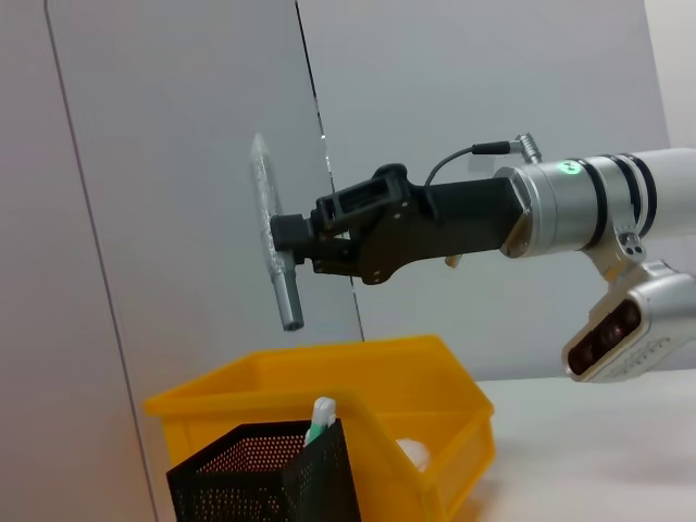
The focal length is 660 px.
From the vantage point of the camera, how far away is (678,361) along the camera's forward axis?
74.5cm

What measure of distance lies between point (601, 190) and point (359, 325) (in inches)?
20.99

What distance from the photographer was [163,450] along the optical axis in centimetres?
56.5

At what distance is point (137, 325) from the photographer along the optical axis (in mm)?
560

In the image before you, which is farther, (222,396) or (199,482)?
(222,396)

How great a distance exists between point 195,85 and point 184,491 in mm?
453

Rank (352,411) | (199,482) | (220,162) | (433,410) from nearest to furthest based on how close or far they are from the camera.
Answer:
(199,482) < (352,411) < (433,410) < (220,162)

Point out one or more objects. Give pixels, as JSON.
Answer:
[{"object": "knife", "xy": [266, 204]}]

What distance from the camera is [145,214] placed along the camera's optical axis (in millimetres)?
588

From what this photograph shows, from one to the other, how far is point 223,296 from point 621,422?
15.23 inches

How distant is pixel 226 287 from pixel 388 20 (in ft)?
1.355

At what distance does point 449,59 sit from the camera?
81.4 centimetres

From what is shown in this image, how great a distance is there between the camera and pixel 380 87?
85.3 cm

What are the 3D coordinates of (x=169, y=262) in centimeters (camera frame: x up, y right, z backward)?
(0.1, -15.6, -60.3)

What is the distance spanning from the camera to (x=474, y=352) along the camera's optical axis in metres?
0.839

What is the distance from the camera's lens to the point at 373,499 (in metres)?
0.415

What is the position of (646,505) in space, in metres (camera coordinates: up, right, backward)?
(-0.159, 0.201, -0.439)

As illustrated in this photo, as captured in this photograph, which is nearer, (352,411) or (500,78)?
(352,411)
